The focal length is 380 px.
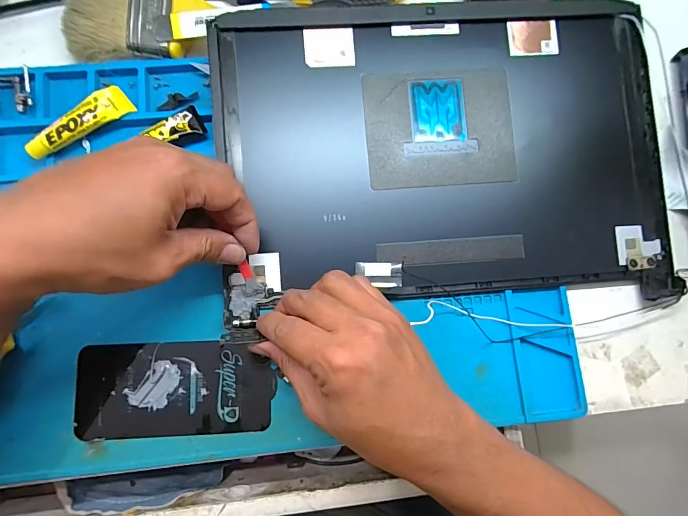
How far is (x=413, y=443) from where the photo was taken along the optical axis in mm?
217

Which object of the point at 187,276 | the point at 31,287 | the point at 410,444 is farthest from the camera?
the point at 187,276

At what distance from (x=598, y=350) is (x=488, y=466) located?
15.2cm

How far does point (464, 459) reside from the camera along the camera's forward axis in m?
0.225

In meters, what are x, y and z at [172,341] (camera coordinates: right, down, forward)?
(-0.132, 0.065, 0.291)

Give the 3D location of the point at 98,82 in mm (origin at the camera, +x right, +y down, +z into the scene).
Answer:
(-203, -145, 318)

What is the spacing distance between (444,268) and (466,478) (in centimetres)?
14.7

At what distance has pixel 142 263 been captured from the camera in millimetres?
202

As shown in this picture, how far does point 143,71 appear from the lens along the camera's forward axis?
31.8cm

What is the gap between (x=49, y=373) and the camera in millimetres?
279

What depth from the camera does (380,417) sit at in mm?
210

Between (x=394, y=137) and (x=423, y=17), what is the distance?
4.05 inches

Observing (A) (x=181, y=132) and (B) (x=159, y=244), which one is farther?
(A) (x=181, y=132)

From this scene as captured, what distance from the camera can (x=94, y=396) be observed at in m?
0.280

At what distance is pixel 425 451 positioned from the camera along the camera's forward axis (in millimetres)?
219

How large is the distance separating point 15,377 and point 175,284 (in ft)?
0.429

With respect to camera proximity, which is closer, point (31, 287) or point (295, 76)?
point (31, 287)

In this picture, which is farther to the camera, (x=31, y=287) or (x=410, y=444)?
(x=410, y=444)

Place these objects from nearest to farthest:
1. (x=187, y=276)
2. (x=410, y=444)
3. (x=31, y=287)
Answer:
(x=31, y=287) → (x=410, y=444) → (x=187, y=276)

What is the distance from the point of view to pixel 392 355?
21.7cm

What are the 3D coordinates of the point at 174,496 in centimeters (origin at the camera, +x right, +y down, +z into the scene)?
(-14.0, 19.8, 31.0)

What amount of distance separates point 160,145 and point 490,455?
10.37 inches

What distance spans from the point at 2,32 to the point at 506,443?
1.670 ft
